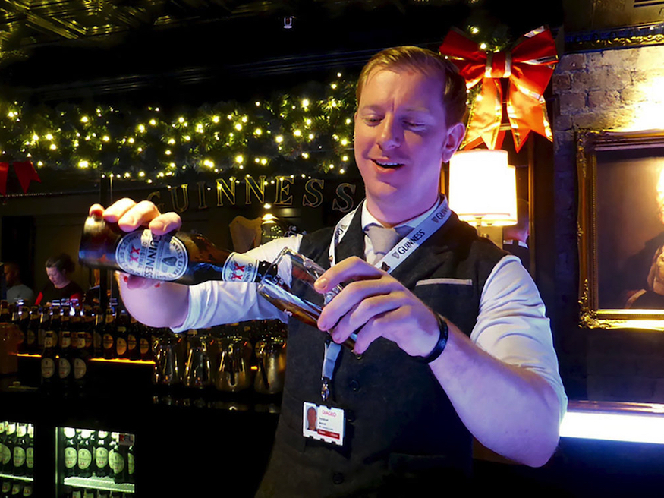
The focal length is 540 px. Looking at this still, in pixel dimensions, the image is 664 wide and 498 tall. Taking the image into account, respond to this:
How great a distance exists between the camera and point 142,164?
3.69 metres

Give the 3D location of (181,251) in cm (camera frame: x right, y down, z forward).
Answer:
(-29, 1, 104)

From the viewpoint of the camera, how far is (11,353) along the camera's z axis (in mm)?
3546

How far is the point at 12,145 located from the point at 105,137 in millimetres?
798

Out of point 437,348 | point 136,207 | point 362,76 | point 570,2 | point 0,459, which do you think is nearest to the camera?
point 437,348

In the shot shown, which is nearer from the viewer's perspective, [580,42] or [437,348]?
[437,348]

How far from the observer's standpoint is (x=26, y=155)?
3955mm

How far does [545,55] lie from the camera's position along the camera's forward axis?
266cm

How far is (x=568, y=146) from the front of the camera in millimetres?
3112

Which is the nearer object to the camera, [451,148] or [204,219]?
[451,148]

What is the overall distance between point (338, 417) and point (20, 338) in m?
3.26

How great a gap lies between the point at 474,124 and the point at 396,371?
207 centimetres

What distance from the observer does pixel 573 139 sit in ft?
10.1

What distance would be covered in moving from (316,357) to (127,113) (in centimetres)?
308

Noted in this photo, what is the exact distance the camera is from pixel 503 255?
118 cm

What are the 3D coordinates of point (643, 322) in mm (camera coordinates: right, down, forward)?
(1714, 404, 2925)

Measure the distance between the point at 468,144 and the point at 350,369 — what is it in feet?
7.13

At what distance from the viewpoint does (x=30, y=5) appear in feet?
10.0

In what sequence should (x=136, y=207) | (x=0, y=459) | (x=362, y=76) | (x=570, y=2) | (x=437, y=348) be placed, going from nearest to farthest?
1. (x=437, y=348)
2. (x=136, y=207)
3. (x=362, y=76)
4. (x=570, y=2)
5. (x=0, y=459)

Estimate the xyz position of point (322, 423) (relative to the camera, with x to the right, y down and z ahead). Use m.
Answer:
(-0.02, 0.38, 1.16)

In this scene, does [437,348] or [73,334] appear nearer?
[437,348]

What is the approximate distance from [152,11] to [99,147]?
1.06 meters

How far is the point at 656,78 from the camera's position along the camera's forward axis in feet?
9.78
